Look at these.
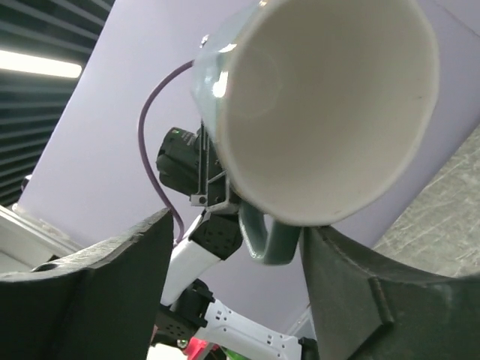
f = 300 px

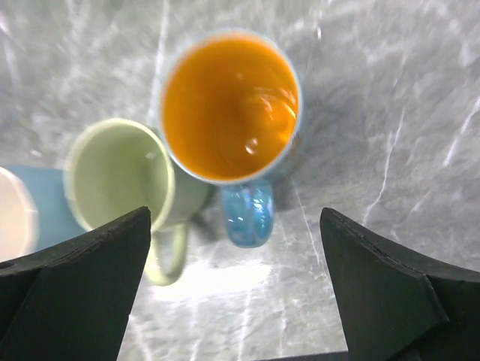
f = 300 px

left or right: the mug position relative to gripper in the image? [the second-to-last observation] right
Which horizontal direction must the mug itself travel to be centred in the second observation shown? right
